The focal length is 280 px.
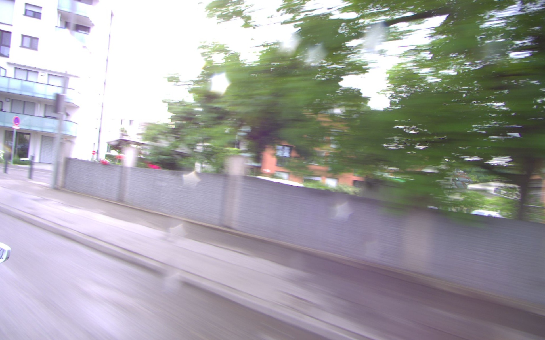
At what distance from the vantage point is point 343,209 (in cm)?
526

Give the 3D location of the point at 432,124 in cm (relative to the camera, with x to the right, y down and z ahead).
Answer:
(272, -88, 481)

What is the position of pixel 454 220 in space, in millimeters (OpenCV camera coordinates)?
(2603, 593, 4030)

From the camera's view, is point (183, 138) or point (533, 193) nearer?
point (533, 193)

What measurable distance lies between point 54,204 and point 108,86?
1426 inches

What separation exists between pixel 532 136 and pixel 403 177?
63.6 inches

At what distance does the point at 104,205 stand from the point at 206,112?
367 cm

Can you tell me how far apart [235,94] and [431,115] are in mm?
2644

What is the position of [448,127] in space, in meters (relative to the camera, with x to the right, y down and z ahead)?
(2.32, -0.64, 3.70)

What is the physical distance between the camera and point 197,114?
8.82 m

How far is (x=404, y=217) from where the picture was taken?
15.6 ft

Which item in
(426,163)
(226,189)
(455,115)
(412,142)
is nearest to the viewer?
(455,115)

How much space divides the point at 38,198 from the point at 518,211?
35.2 feet

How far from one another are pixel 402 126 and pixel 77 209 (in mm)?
7149

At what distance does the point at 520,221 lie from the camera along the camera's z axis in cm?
487

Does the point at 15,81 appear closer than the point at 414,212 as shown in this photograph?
No

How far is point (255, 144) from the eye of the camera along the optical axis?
893cm

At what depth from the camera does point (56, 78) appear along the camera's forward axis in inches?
1076

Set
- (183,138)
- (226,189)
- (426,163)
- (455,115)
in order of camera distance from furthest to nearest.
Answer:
(183,138) > (226,189) > (426,163) > (455,115)

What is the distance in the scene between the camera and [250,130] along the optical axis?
956 cm

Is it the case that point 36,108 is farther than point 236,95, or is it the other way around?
point 36,108

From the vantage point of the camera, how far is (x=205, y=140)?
307 inches

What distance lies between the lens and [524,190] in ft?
15.8
